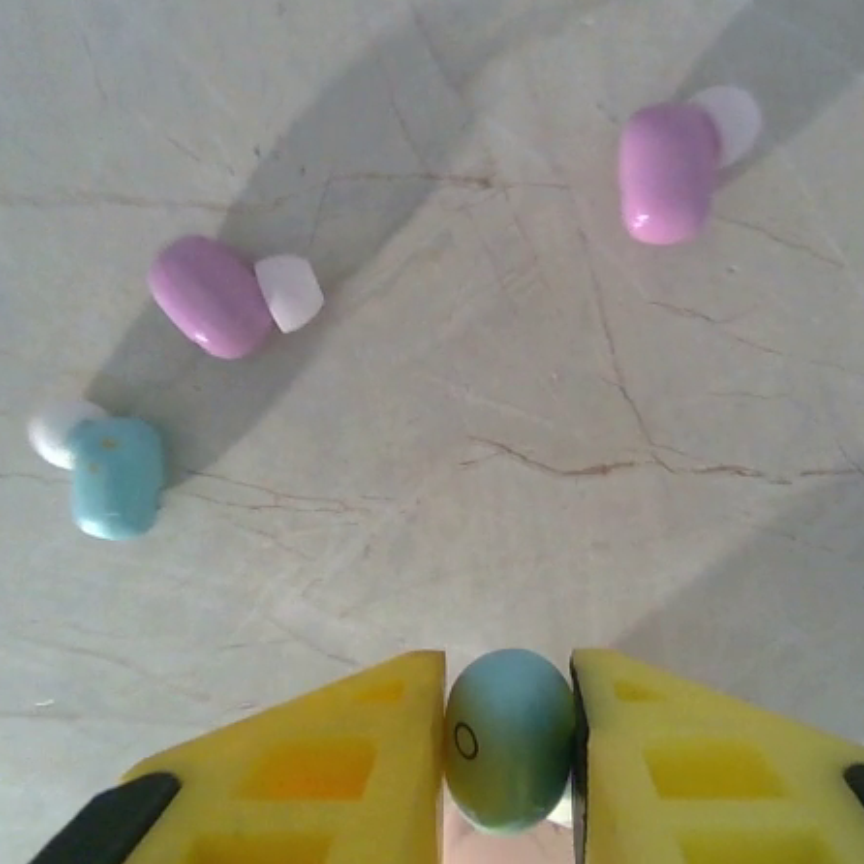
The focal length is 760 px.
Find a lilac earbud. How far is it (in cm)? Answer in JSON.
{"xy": [675, 148], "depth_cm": 11.4}
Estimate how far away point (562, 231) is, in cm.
13.0
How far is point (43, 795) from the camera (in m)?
0.15
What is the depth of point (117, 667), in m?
0.15
